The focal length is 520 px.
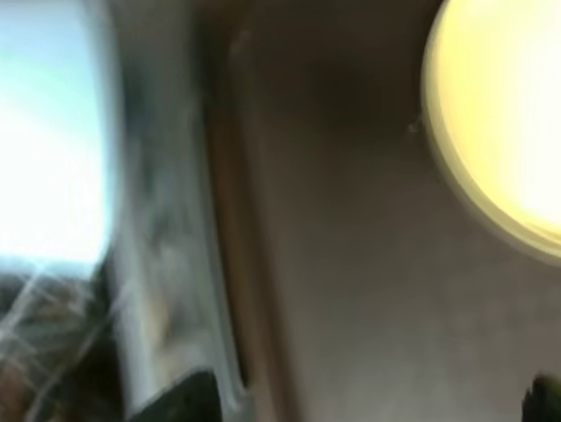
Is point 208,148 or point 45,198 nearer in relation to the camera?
point 45,198

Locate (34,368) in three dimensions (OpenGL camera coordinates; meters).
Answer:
(-0.121, -0.079, -0.283)

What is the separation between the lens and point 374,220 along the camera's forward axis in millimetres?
271

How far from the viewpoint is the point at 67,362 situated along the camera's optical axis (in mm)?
281

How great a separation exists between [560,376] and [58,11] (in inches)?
10.68

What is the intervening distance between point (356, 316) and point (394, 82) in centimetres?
12.8

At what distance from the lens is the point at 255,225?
278mm

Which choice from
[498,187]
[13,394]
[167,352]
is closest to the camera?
[167,352]

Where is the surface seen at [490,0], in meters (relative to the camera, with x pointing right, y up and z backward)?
(0.114, 0.115, -0.266)

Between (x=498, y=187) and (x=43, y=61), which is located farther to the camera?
(x=498, y=187)

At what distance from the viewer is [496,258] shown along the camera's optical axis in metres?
0.258

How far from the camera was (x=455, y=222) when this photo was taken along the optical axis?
0.264 m

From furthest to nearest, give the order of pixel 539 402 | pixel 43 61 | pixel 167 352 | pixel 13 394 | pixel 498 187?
pixel 13 394
pixel 498 187
pixel 167 352
pixel 43 61
pixel 539 402

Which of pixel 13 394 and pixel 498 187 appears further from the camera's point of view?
pixel 13 394

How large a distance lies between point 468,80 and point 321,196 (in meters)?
0.101

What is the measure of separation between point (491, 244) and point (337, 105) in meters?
0.112

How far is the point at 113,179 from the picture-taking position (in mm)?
188

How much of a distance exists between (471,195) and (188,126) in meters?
0.144

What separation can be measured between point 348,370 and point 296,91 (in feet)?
0.496

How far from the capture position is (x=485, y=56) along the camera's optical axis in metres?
0.268

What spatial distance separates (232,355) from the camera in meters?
0.249

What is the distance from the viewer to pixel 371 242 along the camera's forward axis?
270 mm

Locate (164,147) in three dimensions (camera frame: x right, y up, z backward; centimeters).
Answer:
(-4.7, 2.7, -22.8)
